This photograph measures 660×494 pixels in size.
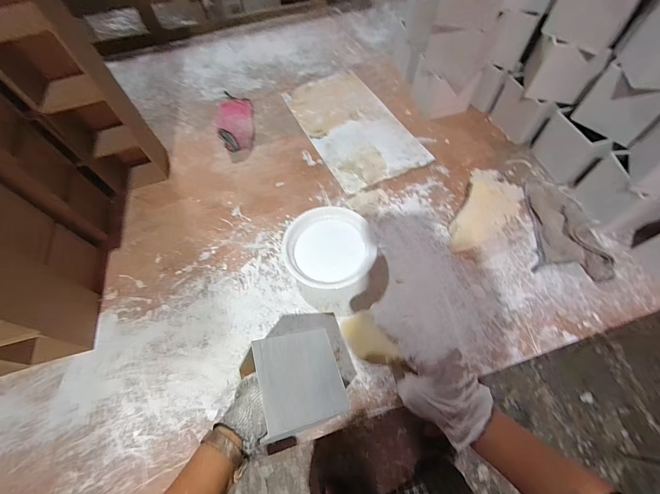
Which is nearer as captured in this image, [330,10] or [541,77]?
[541,77]

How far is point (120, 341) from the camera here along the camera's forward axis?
21.38 inches

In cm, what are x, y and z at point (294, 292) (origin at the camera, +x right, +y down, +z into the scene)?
(-6.8, 8.7, 57.2)

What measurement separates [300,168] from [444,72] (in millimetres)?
395

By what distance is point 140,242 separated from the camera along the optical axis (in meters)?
0.647

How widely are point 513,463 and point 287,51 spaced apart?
111.6 centimetres

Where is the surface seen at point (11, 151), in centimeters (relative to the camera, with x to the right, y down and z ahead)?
(-50.7, -15.2, 47.4)

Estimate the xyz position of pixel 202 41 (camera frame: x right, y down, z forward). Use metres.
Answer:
(-0.434, -0.701, 1.017)

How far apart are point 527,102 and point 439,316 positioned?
0.533 m

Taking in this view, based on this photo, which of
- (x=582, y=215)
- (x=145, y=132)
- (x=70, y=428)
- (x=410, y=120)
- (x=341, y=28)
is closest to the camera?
(x=70, y=428)

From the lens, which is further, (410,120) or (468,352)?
(410,120)

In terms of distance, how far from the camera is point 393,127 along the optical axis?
765 mm

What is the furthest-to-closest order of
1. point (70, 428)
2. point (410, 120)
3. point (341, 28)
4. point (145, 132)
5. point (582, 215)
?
point (341, 28), point (410, 120), point (145, 132), point (582, 215), point (70, 428)

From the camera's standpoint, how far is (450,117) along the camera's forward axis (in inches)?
30.65

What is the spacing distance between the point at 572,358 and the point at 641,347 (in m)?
0.246

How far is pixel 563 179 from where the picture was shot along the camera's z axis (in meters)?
0.652

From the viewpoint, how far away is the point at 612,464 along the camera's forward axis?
3.072 feet

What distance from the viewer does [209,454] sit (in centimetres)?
30.4

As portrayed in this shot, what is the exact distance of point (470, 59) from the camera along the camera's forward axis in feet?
2.115

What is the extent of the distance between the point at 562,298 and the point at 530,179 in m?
0.278

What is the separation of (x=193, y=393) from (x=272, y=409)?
0.739ft

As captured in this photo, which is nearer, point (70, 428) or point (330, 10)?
point (70, 428)

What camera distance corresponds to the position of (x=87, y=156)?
63.2 centimetres
